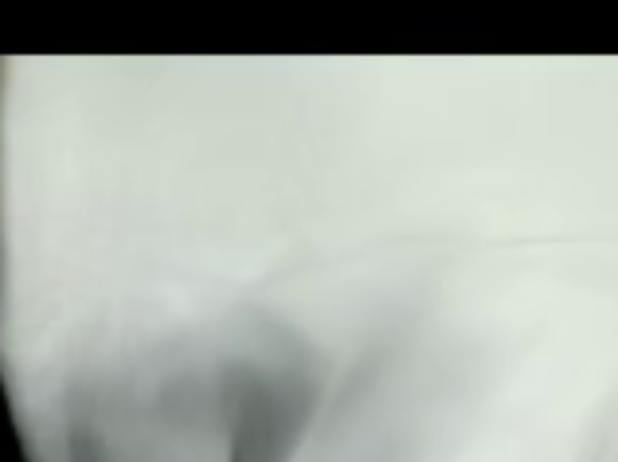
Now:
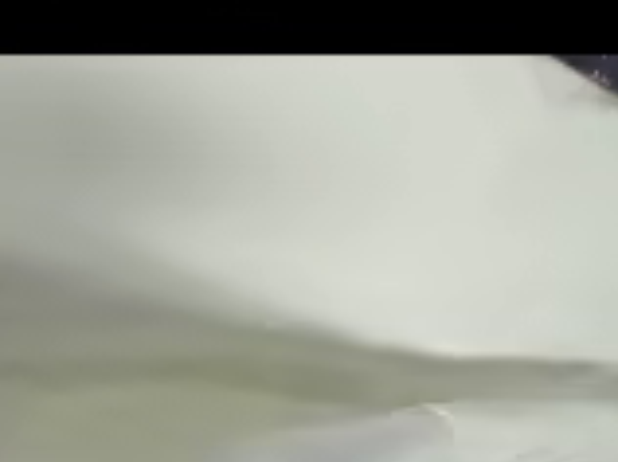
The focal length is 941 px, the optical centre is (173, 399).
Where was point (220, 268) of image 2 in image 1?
out of view
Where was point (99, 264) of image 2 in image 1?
out of view
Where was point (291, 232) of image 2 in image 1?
out of view
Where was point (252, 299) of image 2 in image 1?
out of view
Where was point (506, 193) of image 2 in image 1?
out of view
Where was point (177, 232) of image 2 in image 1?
out of view
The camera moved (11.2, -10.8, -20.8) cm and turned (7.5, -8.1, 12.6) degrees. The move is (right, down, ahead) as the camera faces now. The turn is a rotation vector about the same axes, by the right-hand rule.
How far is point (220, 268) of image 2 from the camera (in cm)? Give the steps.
Match in image 1: out of view, so can't triangulate
Depth by eye ≈ 30.3 cm
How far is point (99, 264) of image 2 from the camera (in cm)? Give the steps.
Match in image 1: out of view, so can't triangulate
Depth by eye ≈ 27.8 cm
